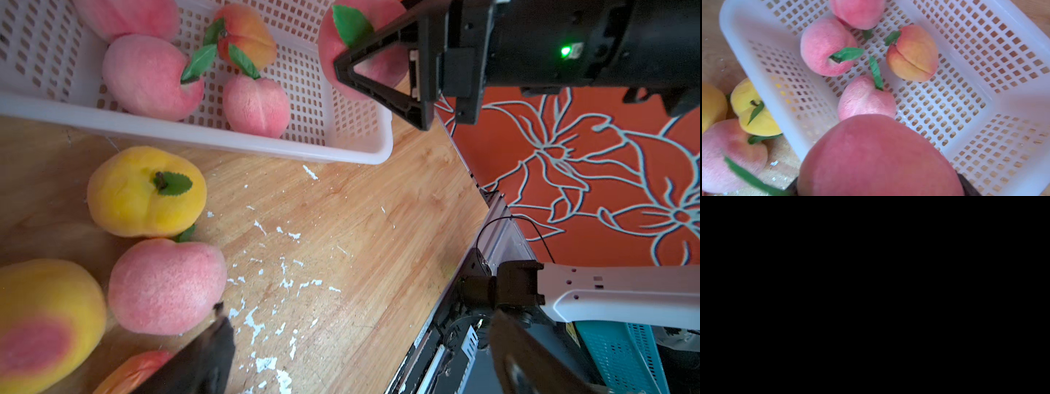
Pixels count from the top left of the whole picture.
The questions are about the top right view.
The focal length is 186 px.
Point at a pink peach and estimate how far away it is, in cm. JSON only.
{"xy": [878, 175], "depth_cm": 7.1}
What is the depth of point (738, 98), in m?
0.228
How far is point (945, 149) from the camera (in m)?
0.268
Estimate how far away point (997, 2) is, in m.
0.211
